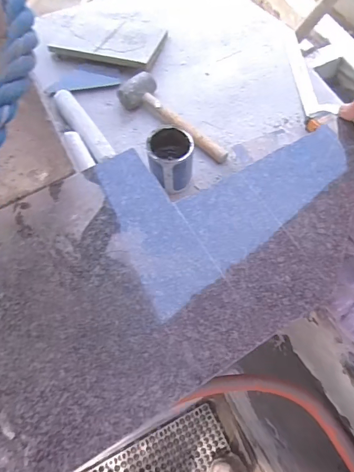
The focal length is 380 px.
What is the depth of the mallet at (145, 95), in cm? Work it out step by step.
Edge pixels: (133, 76), (220, 164)
Physical size: about 31.2 cm
Size in pixels = sqrt((220 - 133)^2 + (164 - 76)^2) = 124 px
Depth = focal length * physical size / size in pixels = 380 * 31.2 / 124 = 95.6 cm
